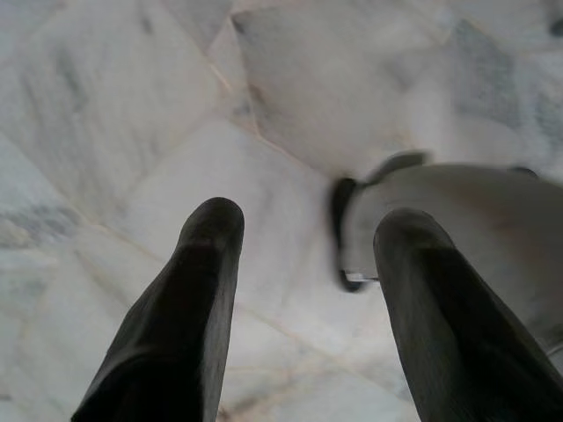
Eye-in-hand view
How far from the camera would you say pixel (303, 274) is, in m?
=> 0.65 meters.
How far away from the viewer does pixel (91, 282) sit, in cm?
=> 69 centimeters.
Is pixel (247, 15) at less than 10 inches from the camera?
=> Nope.
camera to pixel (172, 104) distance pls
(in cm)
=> 63 centimeters.
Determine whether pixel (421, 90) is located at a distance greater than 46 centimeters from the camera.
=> Yep.
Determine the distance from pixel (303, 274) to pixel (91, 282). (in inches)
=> 16 inches.
